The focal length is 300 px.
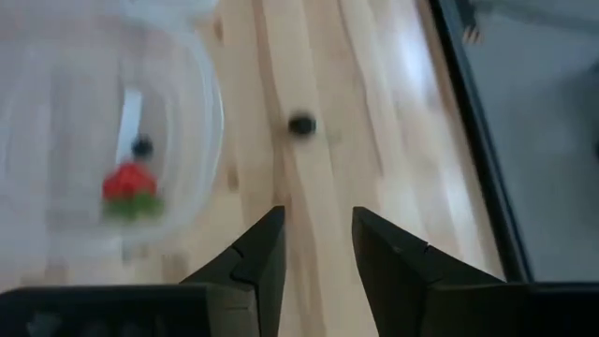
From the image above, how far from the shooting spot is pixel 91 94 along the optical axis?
0.231 m

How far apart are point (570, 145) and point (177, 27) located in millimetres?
2082

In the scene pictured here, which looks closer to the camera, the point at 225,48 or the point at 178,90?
the point at 178,90

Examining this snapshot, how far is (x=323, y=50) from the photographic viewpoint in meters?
0.322

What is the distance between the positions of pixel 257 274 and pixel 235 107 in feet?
0.745

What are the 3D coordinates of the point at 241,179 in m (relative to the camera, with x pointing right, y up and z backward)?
(-0.047, -0.009, -0.256)

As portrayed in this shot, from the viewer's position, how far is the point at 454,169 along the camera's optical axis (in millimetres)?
353

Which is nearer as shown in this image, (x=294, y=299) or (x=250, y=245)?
(x=250, y=245)

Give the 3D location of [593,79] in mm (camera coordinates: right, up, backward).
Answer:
(1831, 550, -1865)

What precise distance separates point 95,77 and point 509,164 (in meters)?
1.677

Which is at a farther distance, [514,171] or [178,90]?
[514,171]

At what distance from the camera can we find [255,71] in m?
0.286

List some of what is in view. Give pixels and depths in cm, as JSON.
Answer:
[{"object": "dark berry", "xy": [141, 146], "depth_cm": 23.5}, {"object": "red strawberry", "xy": [129, 187], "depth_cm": 20.3}]

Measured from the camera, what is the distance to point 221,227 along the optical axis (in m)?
0.241

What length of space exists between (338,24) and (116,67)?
228mm

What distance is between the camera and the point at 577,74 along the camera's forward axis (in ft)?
5.970

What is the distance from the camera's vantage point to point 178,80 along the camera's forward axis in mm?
257

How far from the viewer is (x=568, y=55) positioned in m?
1.833
